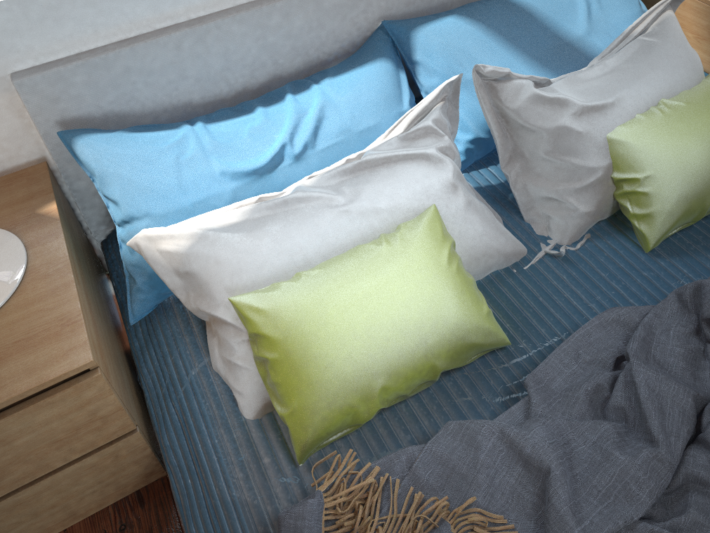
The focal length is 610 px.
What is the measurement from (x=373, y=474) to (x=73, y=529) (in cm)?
76

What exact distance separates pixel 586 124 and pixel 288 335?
0.84 m

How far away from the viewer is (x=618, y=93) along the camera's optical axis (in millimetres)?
1421

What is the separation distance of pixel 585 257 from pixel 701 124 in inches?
16.3

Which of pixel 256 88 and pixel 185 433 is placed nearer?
pixel 185 433

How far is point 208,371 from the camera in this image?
52.2 inches

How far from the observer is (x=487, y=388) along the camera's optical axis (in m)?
1.26

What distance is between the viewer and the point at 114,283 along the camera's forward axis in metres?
1.59

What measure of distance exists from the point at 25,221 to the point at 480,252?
989 mm

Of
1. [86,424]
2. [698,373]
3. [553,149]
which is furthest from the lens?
[553,149]

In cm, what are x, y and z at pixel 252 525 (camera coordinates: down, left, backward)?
(44, 18, -115)

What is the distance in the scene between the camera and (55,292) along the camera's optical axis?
1.20 meters

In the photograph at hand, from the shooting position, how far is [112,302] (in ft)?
5.47

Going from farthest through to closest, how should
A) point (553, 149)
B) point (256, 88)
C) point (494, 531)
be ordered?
point (256, 88)
point (553, 149)
point (494, 531)

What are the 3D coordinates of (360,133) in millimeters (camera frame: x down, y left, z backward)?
(-322, -14, -1464)

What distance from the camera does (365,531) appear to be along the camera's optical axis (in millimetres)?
1071

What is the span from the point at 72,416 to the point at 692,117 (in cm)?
146

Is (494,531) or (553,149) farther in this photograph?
(553,149)

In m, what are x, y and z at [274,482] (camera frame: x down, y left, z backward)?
(0.38, 0.14, -1.18)

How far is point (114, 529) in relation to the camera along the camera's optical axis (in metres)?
1.45

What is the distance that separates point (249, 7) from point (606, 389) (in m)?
1.12

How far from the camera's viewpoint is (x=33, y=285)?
1.21m

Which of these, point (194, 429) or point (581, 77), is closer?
point (194, 429)
